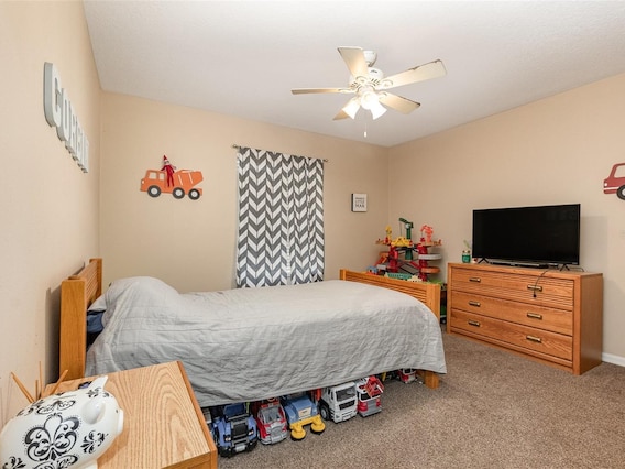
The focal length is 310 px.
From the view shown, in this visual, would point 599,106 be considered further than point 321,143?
No

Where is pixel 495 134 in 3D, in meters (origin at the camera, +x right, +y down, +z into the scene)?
(2.06, -1.12, 3.56)

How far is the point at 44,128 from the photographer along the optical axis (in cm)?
100

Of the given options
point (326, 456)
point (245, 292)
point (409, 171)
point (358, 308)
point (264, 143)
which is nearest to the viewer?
point (326, 456)

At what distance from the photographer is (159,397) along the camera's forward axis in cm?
92

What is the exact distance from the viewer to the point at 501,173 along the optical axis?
3.54 metres

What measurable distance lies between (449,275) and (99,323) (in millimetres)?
3289

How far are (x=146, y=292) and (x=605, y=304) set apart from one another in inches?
144

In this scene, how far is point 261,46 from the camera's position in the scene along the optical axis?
2.22m

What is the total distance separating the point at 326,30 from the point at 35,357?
2.22 m

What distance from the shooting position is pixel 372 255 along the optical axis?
4678mm

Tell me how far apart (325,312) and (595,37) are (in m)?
2.59

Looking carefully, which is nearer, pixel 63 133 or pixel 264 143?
pixel 63 133

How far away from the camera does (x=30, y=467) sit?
0.57 metres

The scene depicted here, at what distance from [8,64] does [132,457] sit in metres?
0.92

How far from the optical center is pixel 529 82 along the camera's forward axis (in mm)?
2783

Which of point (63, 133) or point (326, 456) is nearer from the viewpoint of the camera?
point (63, 133)

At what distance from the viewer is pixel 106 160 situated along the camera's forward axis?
2.91 metres

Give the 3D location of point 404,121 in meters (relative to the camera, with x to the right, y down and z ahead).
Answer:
(1.09, -1.34, 3.75)

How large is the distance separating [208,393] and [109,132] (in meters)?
2.61

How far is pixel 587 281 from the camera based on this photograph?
8.49 feet

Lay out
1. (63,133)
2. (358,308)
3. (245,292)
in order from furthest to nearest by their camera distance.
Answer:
(245,292), (358,308), (63,133)

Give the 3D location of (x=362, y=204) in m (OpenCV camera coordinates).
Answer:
(0.72, -0.44, 4.57)
